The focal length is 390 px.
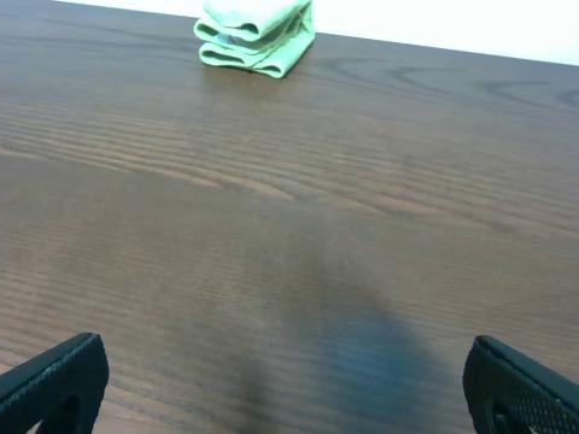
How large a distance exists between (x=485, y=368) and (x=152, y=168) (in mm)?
306

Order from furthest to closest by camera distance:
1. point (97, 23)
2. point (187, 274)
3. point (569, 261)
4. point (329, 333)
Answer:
point (97, 23) > point (569, 261) > point (187, 274) > point (329, 333)

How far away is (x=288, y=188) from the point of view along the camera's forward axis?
328 millimetres

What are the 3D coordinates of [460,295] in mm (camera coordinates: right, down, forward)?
(115, 53, 266)

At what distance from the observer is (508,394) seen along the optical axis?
79 mm

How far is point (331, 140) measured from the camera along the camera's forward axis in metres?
0.380

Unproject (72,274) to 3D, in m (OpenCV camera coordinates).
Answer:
(-0.145, 0.038, 0.258)

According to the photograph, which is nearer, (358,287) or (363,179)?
(358,287)

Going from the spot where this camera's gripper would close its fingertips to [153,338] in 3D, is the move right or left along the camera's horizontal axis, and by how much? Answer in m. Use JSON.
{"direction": "left", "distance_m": 0.078}

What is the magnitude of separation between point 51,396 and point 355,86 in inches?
17.51

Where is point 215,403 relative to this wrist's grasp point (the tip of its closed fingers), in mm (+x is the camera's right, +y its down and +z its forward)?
(-37, 66, 113)

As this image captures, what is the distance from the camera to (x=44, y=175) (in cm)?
32.1

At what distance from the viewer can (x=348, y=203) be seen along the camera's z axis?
0.321 m

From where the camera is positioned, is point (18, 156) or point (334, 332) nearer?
point (334, 332)

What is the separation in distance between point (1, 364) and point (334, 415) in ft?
0.612

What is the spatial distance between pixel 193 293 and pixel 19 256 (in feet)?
0.414

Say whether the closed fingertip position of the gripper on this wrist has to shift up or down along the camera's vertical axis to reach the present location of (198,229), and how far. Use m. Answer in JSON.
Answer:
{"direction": "up", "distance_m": 0.024}

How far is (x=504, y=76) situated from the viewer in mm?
499

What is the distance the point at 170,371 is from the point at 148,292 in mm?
57

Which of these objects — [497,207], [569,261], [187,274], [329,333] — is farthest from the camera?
[497,207]

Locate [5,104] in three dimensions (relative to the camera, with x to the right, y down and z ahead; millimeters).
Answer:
(-289, -115, 390)

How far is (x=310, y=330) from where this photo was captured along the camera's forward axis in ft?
0.793

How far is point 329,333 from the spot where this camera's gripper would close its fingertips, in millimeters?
153

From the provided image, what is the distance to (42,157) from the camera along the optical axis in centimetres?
33.6

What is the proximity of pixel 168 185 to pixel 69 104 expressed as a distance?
170 millimetres

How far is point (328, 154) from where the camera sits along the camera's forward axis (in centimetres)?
36.3

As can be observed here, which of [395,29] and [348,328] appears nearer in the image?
[348,328]
